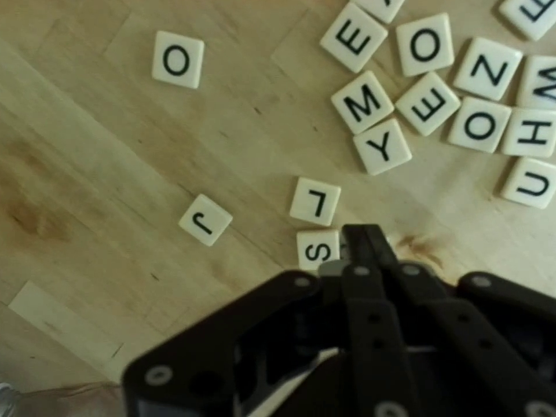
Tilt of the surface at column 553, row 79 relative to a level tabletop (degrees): 1°
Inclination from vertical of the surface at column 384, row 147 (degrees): 89°
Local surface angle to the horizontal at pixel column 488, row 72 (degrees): 1°
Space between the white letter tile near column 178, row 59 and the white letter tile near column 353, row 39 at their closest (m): 0.05 m
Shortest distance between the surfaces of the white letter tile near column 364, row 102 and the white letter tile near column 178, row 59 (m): 0.05 m
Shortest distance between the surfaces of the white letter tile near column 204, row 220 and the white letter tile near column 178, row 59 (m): 0.05 m
